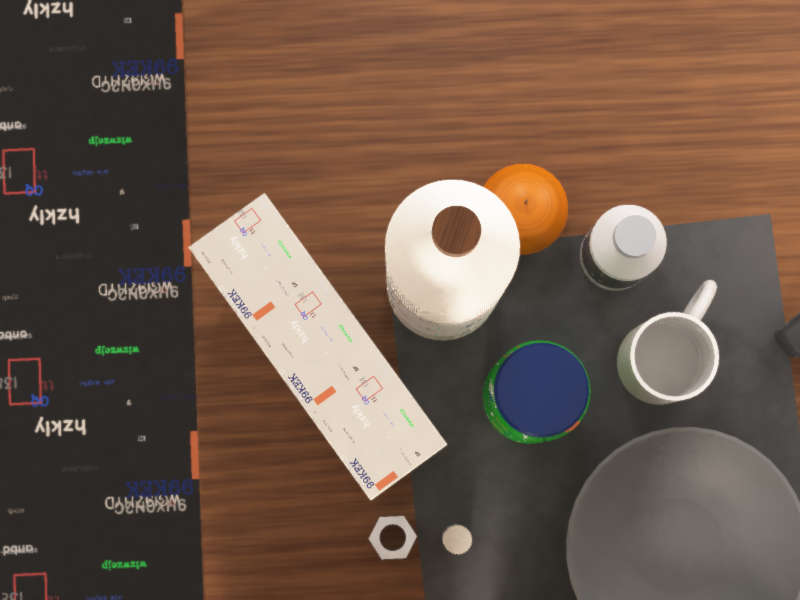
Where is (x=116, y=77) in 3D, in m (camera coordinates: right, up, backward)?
(-0.385, 0.302, -2.326)

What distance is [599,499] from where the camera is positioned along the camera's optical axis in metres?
1.31

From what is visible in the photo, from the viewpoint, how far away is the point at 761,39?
137.0 cm

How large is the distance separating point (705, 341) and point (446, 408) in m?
0.21

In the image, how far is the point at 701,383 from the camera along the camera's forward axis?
4.210ft

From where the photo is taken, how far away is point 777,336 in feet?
4.37

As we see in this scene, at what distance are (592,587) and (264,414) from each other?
286mm

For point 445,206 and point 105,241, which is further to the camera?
point 105,241

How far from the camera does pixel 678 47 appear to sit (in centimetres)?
137.0

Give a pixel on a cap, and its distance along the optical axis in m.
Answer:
[457,539], 1.305 m

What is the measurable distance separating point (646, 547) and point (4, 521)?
3.887 ft

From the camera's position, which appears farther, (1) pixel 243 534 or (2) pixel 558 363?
(1) pixel 243 534

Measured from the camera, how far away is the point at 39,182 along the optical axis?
2312mm

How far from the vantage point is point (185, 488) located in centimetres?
227.2

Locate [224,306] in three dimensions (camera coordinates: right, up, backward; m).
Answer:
(-0.138, -0.005, -1.348)

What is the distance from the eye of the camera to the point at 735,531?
1326mm

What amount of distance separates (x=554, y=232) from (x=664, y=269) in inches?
4.16

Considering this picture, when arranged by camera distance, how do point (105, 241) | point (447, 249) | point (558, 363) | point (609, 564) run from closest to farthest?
point (447, 249)
point (558, 363)
point (609, 564)
point (105, 241)

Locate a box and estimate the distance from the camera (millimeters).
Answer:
[317,346], 1069 millimeters
